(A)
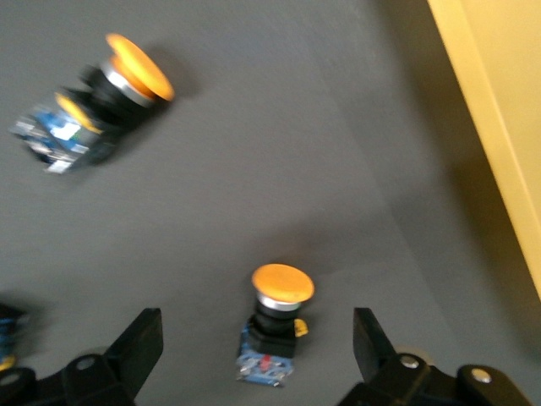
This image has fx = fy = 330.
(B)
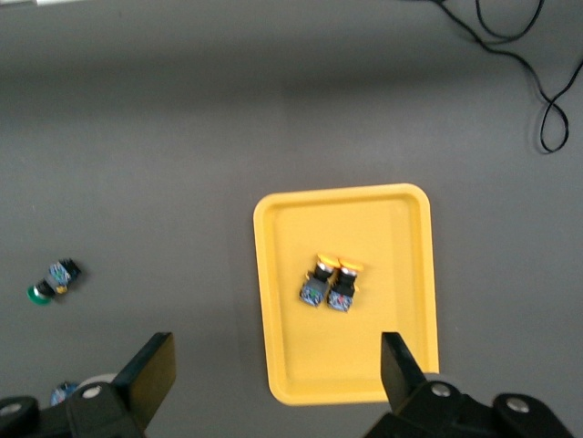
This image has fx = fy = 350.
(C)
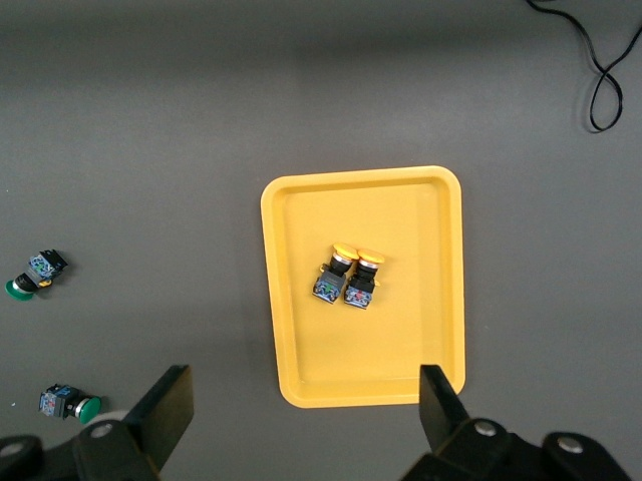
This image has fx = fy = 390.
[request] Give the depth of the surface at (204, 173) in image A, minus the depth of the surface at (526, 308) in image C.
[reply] -34.1 cm
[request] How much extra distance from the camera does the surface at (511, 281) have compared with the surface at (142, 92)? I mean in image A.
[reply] ~5.8 cm
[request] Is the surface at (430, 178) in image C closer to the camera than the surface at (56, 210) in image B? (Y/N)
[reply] Y
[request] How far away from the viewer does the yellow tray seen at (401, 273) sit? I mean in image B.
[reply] ~55.5 cm
